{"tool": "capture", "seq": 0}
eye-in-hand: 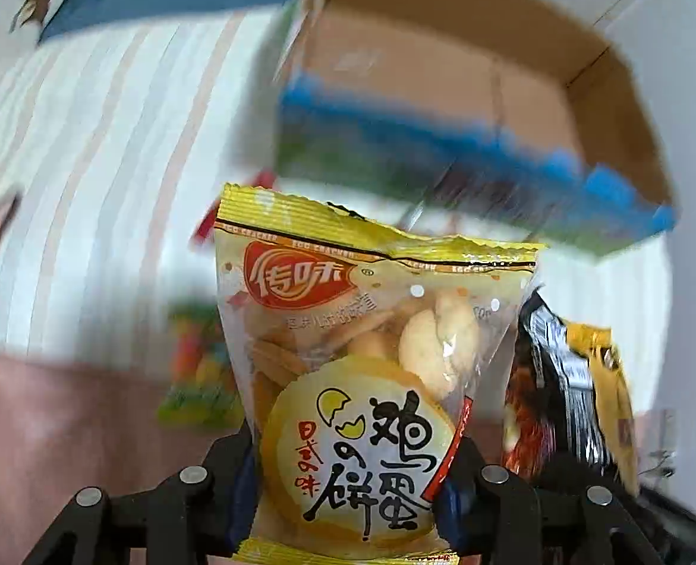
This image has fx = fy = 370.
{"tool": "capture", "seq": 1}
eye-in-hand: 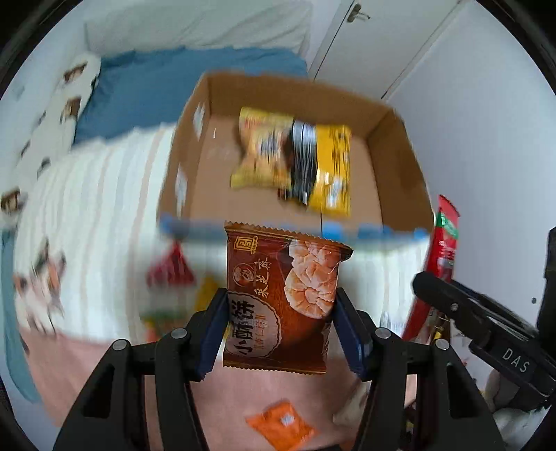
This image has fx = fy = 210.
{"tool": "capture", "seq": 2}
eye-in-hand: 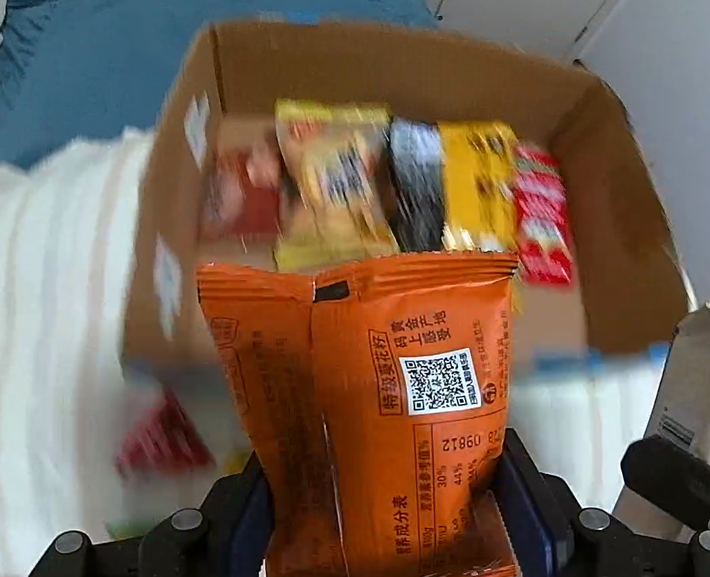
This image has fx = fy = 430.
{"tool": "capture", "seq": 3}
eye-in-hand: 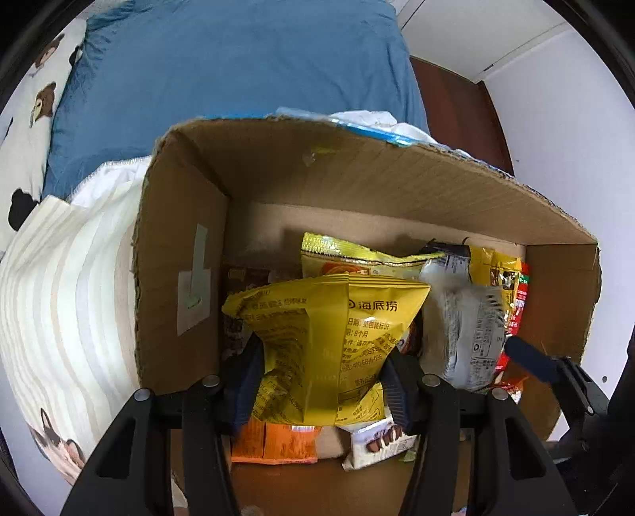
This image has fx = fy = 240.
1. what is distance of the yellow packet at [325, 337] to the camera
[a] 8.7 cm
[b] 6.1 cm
a
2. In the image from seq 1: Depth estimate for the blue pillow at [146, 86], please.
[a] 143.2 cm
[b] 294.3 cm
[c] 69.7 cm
c
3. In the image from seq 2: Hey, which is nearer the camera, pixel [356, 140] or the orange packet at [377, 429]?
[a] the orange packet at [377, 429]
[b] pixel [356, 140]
a
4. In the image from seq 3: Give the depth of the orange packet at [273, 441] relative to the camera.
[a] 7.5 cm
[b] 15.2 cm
b
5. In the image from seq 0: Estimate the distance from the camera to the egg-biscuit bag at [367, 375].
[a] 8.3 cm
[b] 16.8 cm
a
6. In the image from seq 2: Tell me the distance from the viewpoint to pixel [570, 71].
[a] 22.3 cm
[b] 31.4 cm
b
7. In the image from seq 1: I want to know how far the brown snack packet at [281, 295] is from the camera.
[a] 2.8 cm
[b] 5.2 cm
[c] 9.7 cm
c
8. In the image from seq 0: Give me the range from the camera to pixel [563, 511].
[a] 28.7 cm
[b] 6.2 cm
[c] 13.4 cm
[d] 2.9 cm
b
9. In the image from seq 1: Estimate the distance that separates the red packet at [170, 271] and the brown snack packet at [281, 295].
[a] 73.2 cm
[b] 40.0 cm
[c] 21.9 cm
c
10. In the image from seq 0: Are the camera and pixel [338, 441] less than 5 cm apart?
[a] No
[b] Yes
a
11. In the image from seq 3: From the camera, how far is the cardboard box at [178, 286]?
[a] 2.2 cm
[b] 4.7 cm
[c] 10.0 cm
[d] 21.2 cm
c
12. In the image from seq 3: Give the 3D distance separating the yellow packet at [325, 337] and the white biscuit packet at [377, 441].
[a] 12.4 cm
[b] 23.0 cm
a
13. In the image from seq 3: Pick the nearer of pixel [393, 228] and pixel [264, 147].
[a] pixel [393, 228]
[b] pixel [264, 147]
b
